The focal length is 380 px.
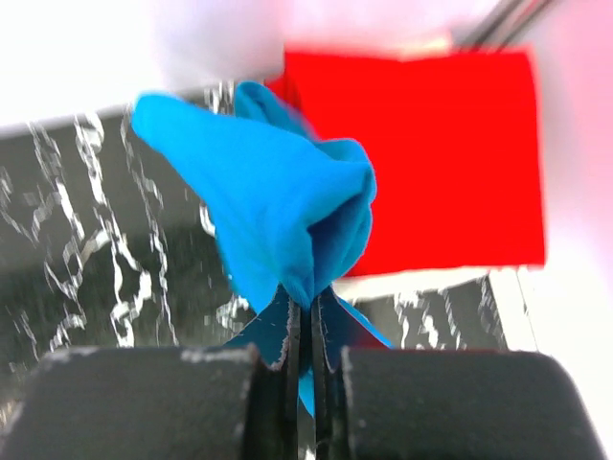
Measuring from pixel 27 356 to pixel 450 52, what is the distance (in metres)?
0.504

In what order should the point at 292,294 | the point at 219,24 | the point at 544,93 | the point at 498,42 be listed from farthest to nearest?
the point at 498,42 > the point at 544,93 > the point at 219,24 > the point at 292,294

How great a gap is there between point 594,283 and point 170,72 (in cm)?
42.9

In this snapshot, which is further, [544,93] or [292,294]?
[544,93]

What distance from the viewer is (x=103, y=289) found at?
373mm

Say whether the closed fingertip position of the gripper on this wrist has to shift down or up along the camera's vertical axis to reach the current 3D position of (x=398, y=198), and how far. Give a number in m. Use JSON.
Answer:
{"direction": "up", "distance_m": 0.050}

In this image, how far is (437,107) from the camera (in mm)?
343

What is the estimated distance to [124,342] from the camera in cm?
37.1

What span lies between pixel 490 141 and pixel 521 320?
19.8 centimetres

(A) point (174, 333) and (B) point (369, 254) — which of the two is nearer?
(B) point (369, 254)

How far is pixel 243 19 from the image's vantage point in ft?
0.942

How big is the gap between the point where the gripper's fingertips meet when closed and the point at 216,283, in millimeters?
254

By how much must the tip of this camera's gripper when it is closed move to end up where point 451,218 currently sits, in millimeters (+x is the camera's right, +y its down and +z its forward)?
(129, -34, 187)

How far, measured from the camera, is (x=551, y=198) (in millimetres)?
364

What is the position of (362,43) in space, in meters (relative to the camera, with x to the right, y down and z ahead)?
(0.050, -0.184, 0.360)

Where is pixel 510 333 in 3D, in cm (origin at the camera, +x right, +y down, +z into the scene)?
(21.6, 10.7, 40.2)

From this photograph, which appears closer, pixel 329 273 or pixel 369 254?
pixel 329 273

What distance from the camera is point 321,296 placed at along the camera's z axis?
0.379 feet

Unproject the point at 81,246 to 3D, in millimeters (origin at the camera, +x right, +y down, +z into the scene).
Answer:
(-230, 13, 375)

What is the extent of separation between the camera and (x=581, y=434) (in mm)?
30

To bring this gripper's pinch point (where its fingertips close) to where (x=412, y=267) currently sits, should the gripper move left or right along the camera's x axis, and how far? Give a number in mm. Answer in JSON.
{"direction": "right", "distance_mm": 90}

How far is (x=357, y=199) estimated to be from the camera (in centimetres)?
14.1

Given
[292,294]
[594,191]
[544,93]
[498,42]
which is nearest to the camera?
[292,294]

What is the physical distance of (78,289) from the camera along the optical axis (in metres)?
0.371

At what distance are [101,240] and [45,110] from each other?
132 mm

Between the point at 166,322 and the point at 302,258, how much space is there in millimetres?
299

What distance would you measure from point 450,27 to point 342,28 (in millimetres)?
125
